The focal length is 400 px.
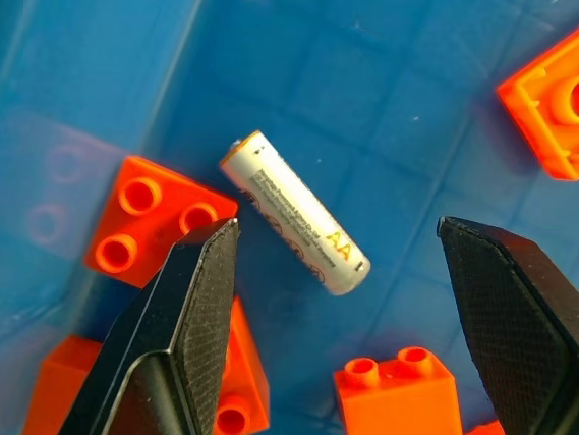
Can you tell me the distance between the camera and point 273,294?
0.13 meters

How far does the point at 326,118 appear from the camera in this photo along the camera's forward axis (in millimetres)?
119

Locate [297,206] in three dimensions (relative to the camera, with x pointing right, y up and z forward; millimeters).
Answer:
(2, 3, 109)

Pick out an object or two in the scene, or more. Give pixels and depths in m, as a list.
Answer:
- two-by-two orange brick (156,225): 0.104 m

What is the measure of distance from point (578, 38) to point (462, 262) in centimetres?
7.7

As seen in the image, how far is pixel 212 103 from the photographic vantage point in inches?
4.49

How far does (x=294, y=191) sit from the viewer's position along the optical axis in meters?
0.11

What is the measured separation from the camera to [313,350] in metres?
0.13

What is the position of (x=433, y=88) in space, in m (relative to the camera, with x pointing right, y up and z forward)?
(0.044, 0.039, 0.120)

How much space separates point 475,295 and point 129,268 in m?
0.08

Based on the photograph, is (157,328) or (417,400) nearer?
(157,328)

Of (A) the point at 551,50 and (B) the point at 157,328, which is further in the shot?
(A) the point at 551,50

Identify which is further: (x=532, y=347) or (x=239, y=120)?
(x=239, y=120)

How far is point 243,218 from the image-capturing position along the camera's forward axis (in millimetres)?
121

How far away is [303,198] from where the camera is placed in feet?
0.36

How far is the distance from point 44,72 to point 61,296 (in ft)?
0.19

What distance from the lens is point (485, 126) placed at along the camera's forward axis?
0.404 ft

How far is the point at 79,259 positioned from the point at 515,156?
0.13 m
